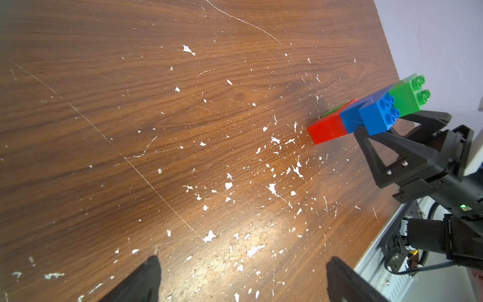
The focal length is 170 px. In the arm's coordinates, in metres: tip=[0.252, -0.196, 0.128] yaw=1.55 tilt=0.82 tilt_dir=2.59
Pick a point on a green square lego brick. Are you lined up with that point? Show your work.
Green square lego brick: pixel (410, 96)
Spot straight below the gripper: (195, 225)
Error right in the image ≈ 0.191 m
Error up in the image ≈ 0.129 m
Image right, in the arm's axes = (cos(yaw), sin(yaw)) = (cos(1.55), sin(1.55)) = (0.021, 1.000)
Image up, in the arm's axes = (-sin(yaw), cos(yaw)) = (-1.000, 0.021)
Move = error right × image right + error up × image up = 0.191 × (0.021, 1.000) + 0.129 × (-1.000, 0.021) = (-0.125, 0.194) m
Target = tip + move = (0.252, -0.196) + (-0.125, 0.194) = (0.127, -0.002) m
Length of the move = √((-0.125)² + 0.194²) = 0.231 m
Lined up (within 0.02 m)? 0.231 ≥ 0.02, so no
